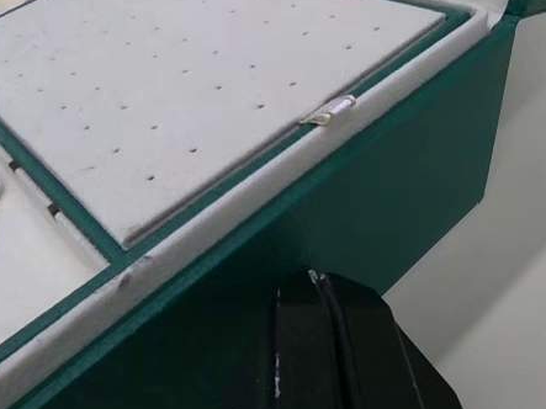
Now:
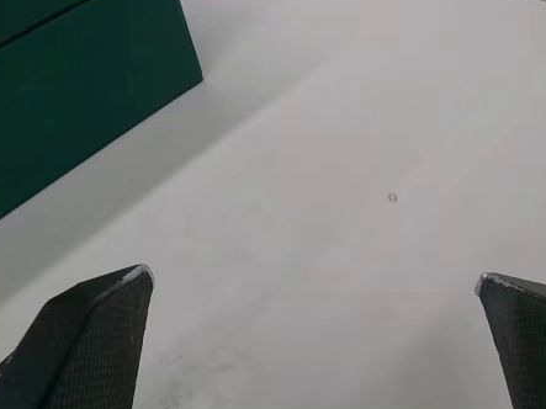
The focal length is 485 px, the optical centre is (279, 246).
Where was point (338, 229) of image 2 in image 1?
out of view
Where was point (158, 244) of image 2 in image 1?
out of view
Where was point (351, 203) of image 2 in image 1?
out of view
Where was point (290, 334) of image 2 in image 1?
out of view
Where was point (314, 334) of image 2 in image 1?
out of view
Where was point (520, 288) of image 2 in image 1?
on the gripper
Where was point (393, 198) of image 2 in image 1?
out of view
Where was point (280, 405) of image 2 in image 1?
out of view
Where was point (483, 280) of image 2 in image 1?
on the gripper
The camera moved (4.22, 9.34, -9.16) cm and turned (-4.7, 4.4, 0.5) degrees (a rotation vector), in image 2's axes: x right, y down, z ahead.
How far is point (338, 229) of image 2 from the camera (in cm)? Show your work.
Match in image 1: out of view, so can't triangulate
Estimated depth ≈ 17.4 cm
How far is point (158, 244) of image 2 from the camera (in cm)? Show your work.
Match in image 1: out of view, so can't triangulate
Estimated depth ≈ 18.4 cm
